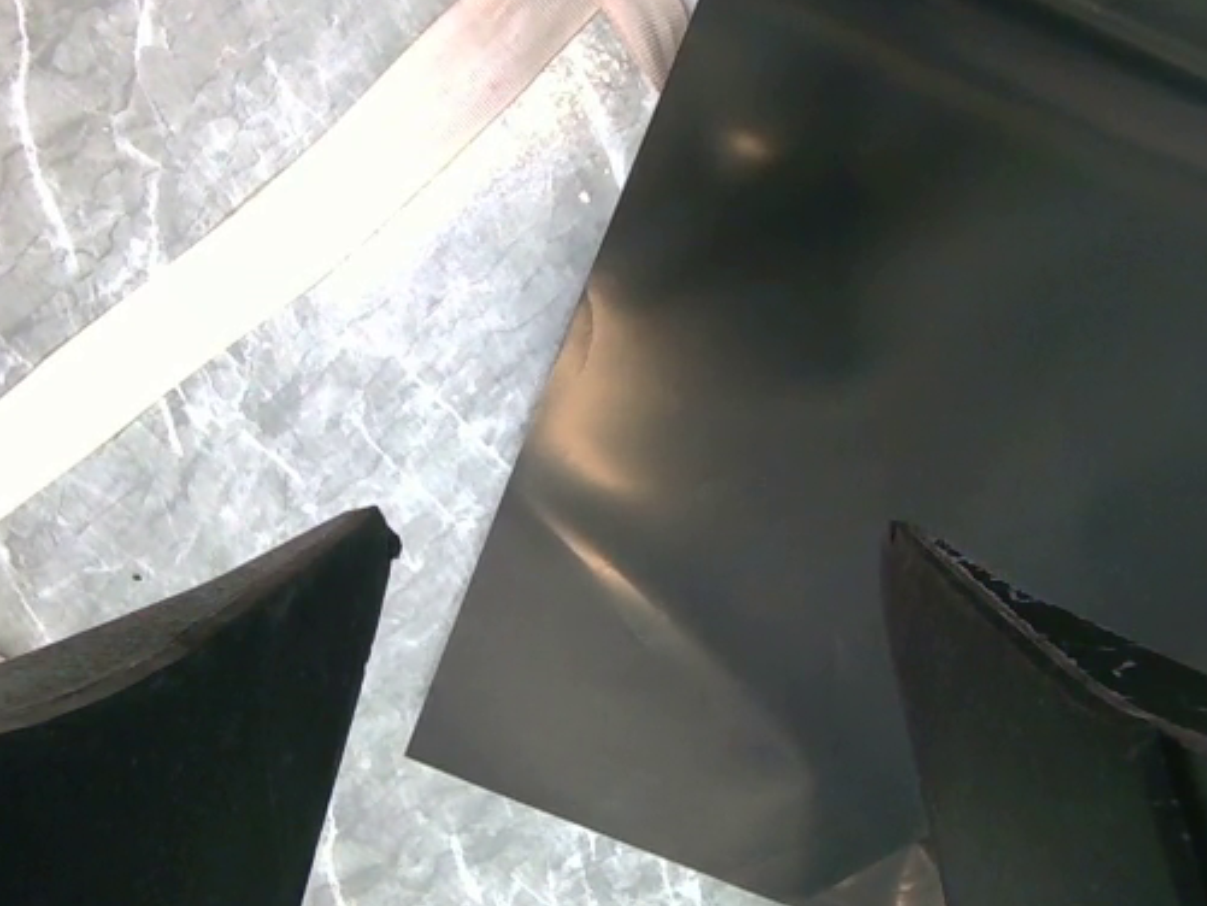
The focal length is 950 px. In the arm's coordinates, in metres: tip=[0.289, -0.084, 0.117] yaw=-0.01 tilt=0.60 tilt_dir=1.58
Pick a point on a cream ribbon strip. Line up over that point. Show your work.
Cream ribbon strip: pixel (511, 22)
Going straight down, the gripper lands at: (653, 381)
Error right in the image ≈ -0.035 m
Error up in the image ≈ 0.089 m
Image right, in the arm's axes = (cos(yaw), sin(yaw)) = (cos(-0.01), sin(-0.01)) = (1.000, -0.010)
Image up, in the arm's axes = (-sin(yaw), cos(yaw)) = (0.010, 1.000)
Move = error right × image right + error up × image up = -0.035 × (1.000, -0.010) + 0.089 × (0.010, 1.000) = (-0.034, 0.089) m
Target = tip + move = (0.289, -0.084) + (-0.034, 0.089) = (0.255, 0.005) m
Distance to move = √((-0.034)² + 0.089²) = 0.095 m
Lined up before the move (within 0.02 m)? 0.095 ≥ 0.02, so no
